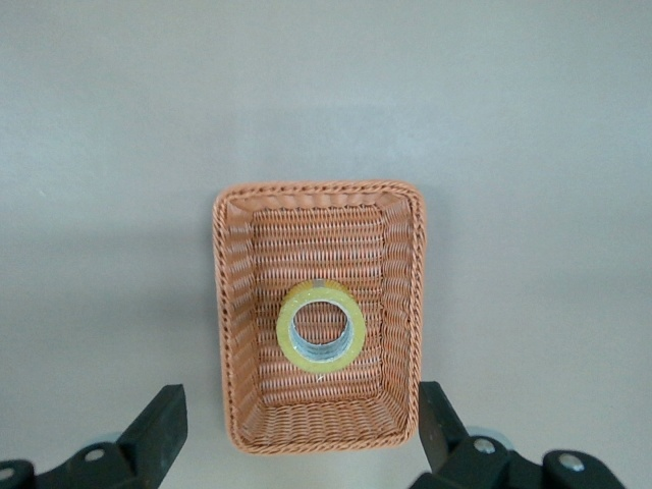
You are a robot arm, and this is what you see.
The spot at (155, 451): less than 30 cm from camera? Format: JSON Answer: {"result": true}
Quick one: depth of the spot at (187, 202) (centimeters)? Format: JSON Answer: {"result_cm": 49.9}
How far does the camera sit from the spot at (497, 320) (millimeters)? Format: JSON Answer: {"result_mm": 546}
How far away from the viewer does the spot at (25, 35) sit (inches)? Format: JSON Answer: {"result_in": 18.0}
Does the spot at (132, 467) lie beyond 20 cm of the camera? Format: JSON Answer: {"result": false}
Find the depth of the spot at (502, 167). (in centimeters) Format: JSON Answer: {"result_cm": 51.0}
